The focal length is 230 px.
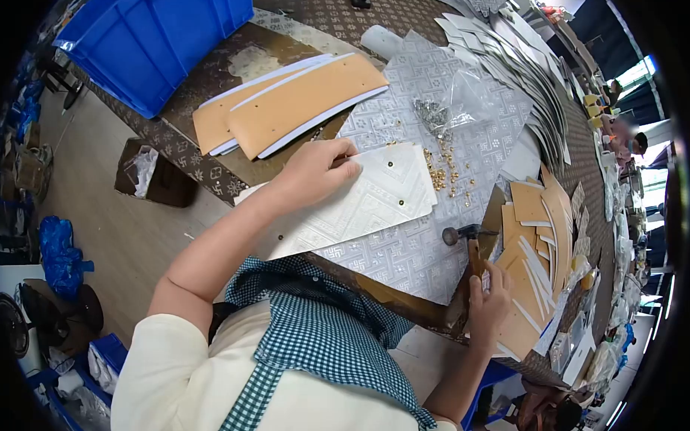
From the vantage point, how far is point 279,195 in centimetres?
24.6

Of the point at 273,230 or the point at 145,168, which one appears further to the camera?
the point at 145,168

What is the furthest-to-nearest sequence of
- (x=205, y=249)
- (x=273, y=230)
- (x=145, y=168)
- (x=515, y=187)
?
(x=145, y=168) > (x=515, y=187) > (x=273, y=230) > (x=205, y=249)

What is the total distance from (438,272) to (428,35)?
0.601m

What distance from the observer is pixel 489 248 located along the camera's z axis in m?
0.400

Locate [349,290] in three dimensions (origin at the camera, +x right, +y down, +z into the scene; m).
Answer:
(0.010, 0.174, 0.509)

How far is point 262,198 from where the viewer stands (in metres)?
0.246

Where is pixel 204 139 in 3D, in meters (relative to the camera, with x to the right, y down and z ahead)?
(-0.234, -0.128, 0.314)

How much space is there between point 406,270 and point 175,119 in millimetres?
506

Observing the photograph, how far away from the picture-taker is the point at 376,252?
0.354 meters

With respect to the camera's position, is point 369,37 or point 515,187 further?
point 515,187

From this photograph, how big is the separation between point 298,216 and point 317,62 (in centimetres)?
29.2

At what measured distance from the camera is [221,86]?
336 mm

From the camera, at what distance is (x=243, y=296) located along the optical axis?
40.2cm

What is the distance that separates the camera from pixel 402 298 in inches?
14.21

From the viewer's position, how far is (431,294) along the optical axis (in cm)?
36.3

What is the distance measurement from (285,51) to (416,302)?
1.778 feet

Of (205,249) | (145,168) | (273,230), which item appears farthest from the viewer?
(145,168)

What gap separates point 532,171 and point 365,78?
0.482 metres

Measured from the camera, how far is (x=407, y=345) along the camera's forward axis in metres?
1.117

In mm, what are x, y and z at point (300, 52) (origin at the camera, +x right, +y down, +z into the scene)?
(-86, -333, 371)

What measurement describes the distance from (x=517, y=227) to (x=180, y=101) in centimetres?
76.5
